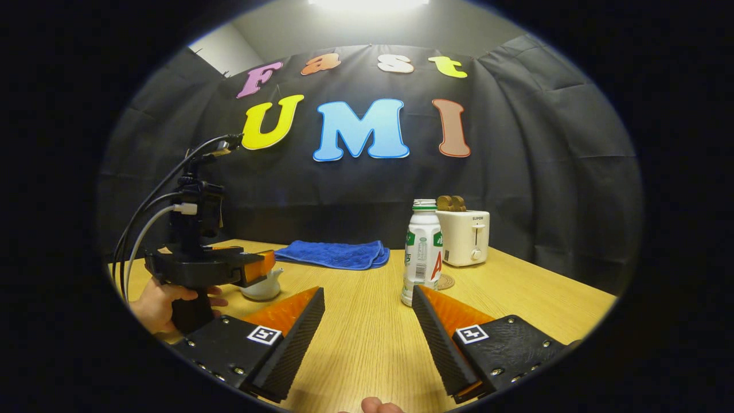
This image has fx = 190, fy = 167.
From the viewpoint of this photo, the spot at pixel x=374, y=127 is 24 inches away.
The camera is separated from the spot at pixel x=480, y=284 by 12 inches.
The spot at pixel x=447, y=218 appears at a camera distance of 17 inches.
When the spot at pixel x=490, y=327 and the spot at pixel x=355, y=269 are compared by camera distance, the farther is the spot at pixel x=355, y=269.
